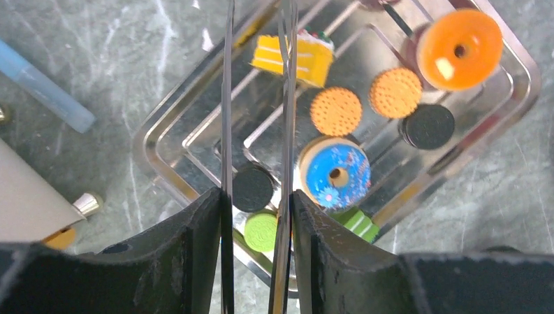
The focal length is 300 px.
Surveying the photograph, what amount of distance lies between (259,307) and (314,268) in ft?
1.04

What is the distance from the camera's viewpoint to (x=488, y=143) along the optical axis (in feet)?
1.02

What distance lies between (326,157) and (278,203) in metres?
0.08

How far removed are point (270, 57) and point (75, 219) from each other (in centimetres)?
21.7

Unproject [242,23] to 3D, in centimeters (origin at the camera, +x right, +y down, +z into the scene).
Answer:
(-3.2, -12.5, 28.2)

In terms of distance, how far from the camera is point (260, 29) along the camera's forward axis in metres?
0.29

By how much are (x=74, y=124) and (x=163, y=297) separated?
11.70 inches

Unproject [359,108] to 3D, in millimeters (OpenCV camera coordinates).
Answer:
(80, -47, 293)

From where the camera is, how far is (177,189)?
0.31m

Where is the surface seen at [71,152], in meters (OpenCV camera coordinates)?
(-0.216, -0.004, 0.310)

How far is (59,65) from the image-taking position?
0.29 meters

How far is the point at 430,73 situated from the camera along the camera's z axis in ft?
0.90

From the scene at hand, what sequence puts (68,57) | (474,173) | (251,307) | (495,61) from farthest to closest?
(251,307)
(474,173)
(68,57)
(495,61)

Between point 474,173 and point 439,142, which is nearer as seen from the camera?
point 439,142

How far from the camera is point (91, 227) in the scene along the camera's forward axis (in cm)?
32.7

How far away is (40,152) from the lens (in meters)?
0.31

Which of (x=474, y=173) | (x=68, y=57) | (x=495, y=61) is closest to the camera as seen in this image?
(x=495, y=61)

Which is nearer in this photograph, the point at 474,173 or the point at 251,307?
the point at 474,173

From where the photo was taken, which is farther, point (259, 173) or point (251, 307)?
point (251, 307)

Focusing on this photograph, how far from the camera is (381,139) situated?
1.027 ft

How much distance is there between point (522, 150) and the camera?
319mm

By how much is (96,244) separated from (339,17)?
1.156 feet

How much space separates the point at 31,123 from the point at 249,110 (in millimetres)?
227
